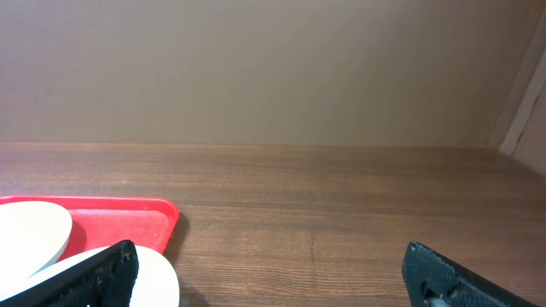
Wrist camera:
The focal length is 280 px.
<question>How much distance separates the camera from point [94, 43]? A rough figure will do.</question>
<answer>54 cm</answer>
<question>what's the real distance point [94, 43] to point [298, 35]
A rough figure will do.</question>
<answer>40 cm</answer>
<question>In this image, which is closer: point [298, 35] or point [488, 237]?</question>
<answer>Point [488, 237]</answer>
<question>Distance between point [229, 151] and point [111, 82] please
A rough figure will do.</question>
<answer>28 cm</answer>
<question>Camera-to-point [357, 83] range? A rough figure will do.</question>
<answer>57 cm</answer>
